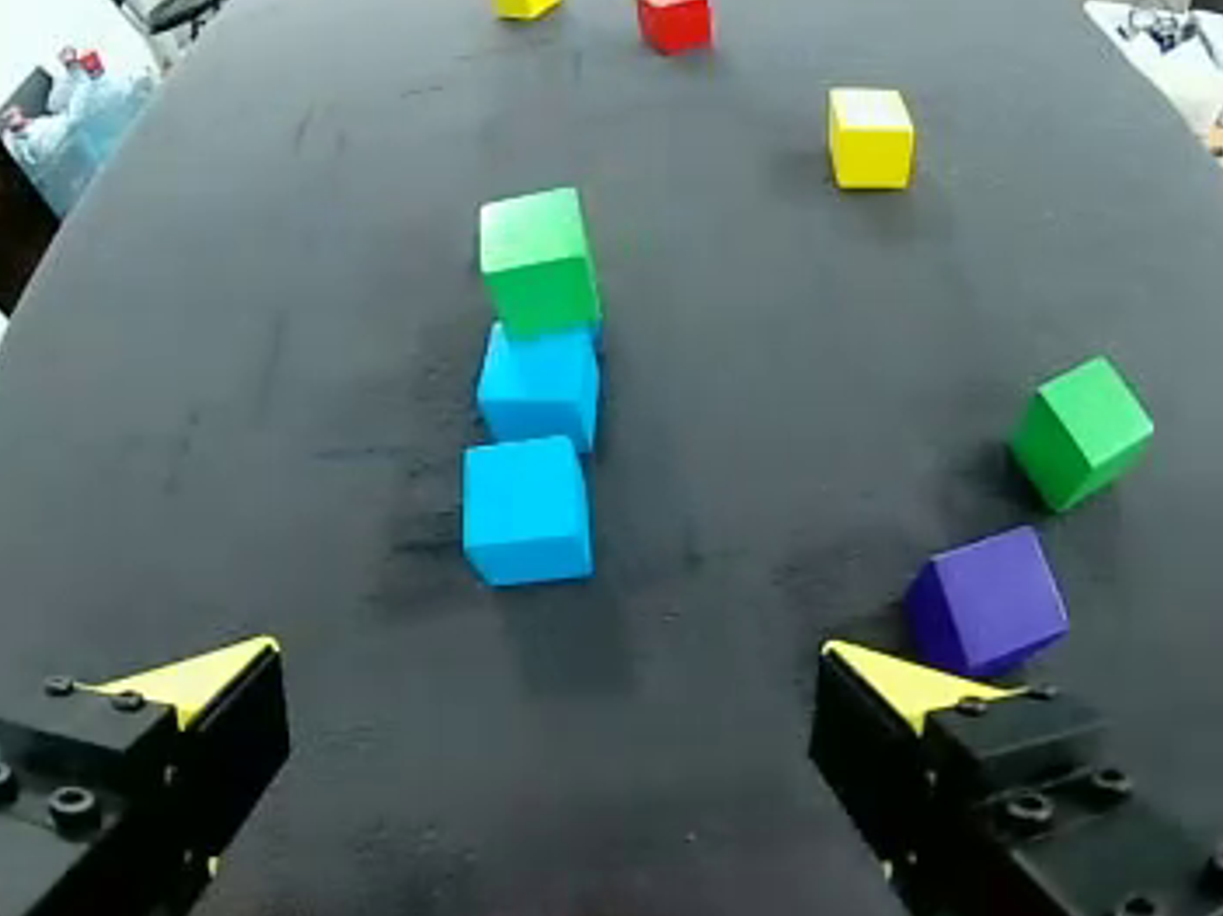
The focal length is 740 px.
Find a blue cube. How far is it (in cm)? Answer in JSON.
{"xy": [524, 489], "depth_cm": 19.1}
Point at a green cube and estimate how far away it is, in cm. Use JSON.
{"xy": [1081, 430], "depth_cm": 16.3}
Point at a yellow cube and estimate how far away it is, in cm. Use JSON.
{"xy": [872, 134], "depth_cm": 25.3}
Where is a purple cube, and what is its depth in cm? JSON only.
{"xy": [980, 597], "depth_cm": 14.7}
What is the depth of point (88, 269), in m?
0.36
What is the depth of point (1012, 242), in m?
0.24
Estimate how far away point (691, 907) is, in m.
0.14
